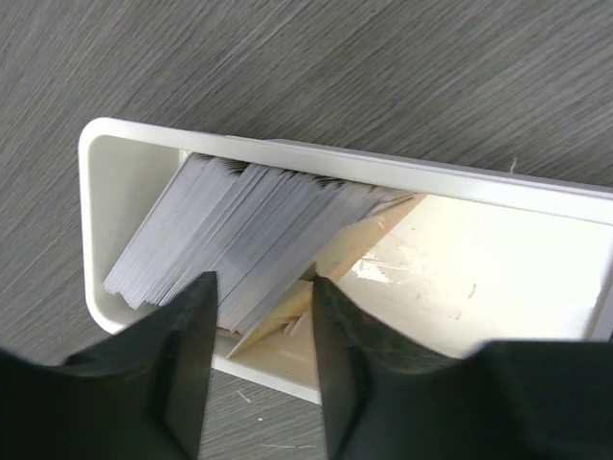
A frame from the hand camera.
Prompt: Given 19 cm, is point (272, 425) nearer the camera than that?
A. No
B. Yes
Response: A

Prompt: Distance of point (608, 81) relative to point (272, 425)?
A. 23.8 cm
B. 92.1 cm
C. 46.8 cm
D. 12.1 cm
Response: A

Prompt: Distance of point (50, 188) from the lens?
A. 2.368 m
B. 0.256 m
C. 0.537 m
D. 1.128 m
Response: B

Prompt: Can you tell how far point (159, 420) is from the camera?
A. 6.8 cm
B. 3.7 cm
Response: A

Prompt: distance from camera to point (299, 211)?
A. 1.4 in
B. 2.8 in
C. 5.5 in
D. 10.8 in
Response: C

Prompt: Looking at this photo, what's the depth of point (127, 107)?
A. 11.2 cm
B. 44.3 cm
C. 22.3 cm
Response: C

